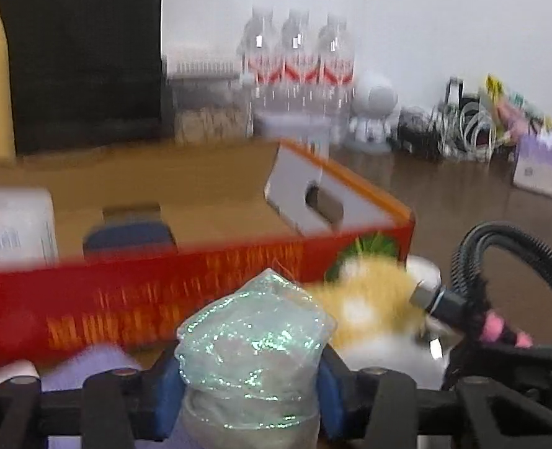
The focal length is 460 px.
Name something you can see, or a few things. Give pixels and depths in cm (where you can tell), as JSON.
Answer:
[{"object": "open red cardboard box", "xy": [154, 312], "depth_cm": 25.0}, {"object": "white carton", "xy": [5, 226], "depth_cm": 23.6}, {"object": "lavender cloth", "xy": [92, 362]}, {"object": "crumpled shimmery plastic bag", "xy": [253, 344], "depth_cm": 12.9}]

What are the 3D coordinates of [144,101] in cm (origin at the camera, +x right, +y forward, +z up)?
(-17.0, 57.0, 16.1)

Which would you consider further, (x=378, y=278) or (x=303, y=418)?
(x=378, y=278)

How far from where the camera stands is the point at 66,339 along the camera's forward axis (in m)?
0.234

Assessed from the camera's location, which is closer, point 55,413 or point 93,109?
point 55,413

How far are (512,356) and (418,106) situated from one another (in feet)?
2.592

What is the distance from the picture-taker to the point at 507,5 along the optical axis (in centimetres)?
82.1

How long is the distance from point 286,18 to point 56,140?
40.7 centimetres

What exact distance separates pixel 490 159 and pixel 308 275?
0.672m

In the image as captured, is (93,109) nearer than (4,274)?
No

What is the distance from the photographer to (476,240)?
19.2 cm

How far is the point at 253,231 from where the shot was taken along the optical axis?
17.15 inches

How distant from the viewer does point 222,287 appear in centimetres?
26.0

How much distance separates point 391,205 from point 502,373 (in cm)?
19.0

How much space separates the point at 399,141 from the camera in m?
0.805

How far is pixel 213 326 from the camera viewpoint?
5.32 inches

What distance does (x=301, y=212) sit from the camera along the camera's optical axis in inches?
17.28

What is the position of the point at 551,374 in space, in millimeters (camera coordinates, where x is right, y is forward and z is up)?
(93, 129, -49)
